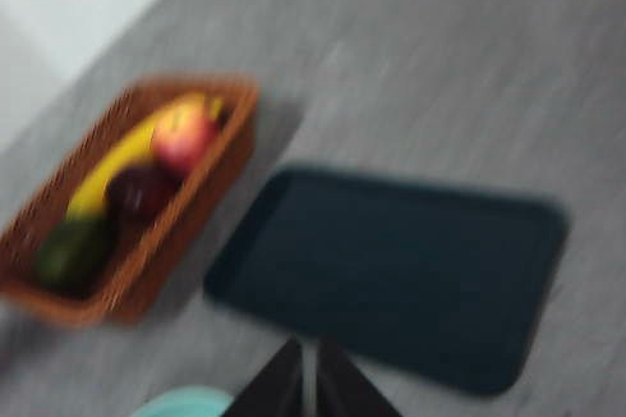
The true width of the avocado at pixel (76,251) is 5.5 centimeters.
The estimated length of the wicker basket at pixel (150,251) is 29.0 centimeters.
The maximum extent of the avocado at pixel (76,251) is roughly 7.9 centimeters.
